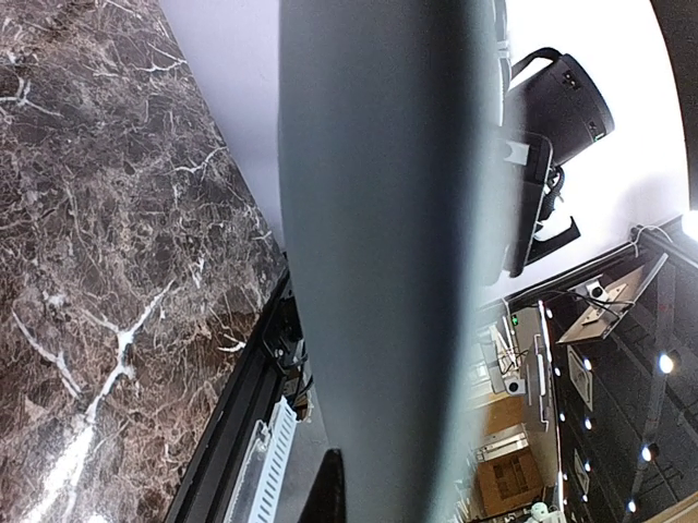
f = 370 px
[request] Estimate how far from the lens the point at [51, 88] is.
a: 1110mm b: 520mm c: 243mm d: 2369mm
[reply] c
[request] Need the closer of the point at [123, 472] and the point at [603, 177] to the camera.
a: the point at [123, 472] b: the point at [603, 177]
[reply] a
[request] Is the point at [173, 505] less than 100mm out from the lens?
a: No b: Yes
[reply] b
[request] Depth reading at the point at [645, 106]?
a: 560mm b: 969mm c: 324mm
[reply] a
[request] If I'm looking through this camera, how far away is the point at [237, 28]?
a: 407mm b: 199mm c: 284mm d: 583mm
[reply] d
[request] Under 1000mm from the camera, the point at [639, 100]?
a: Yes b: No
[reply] a
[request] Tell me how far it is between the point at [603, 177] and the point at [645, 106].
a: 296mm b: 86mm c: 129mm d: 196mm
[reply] d
